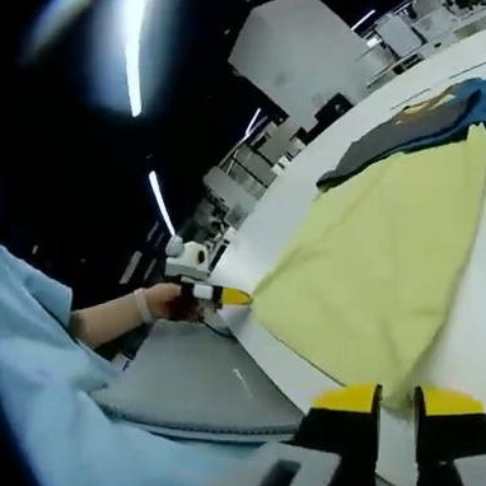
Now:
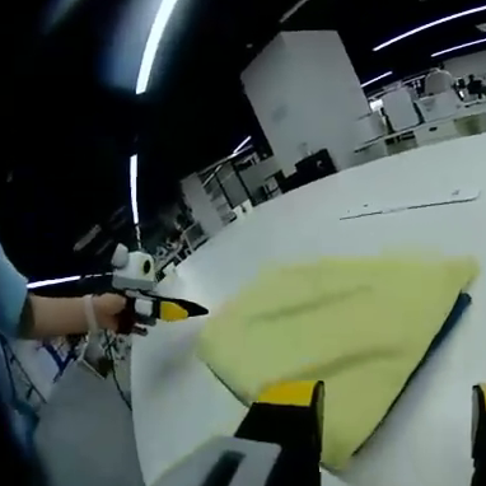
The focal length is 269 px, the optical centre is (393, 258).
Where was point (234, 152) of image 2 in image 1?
[247, 131]
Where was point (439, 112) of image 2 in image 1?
[438, 28]
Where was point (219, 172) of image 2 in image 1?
[238, 156]
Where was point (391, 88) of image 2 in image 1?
[383, 20]
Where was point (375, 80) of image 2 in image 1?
[363, 20]
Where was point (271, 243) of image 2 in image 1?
[333, 154]
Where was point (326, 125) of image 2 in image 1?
[331, 72]
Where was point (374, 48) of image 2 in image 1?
out of view
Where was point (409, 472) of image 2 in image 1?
out of view
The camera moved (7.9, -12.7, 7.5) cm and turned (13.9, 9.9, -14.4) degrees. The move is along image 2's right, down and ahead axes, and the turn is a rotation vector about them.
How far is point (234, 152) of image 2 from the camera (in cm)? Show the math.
Same point in image 1: (247, 131)
Lens distortion: too large to triangulate
Depth ≈ 480.0 cm
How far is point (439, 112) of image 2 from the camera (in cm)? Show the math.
Same point in image 1: (438, 28)
Lens distortion: too large to triangulate
Depth ≈ 213.4 cm
